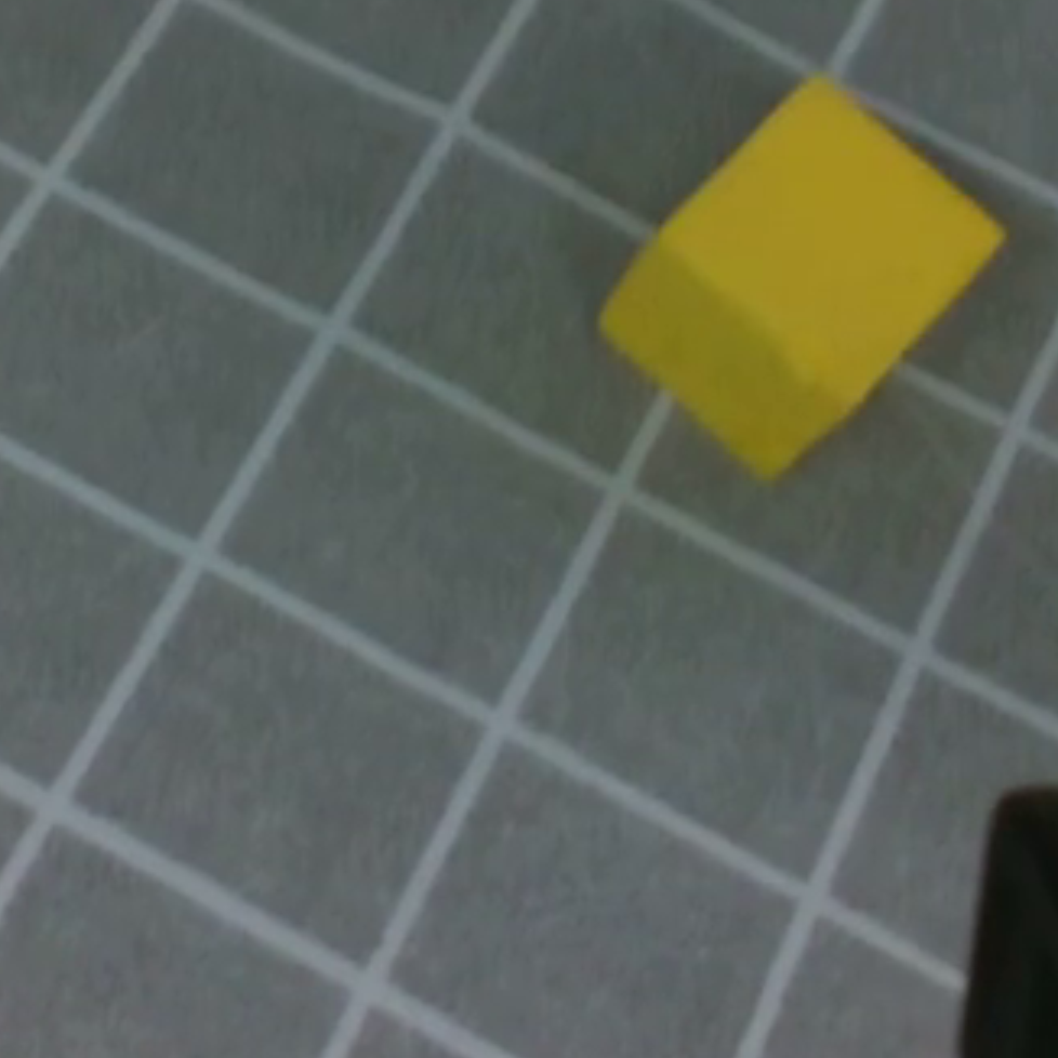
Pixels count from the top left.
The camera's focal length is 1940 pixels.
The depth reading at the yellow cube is 26.1 cm.
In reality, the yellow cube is 4.9 cm wide.
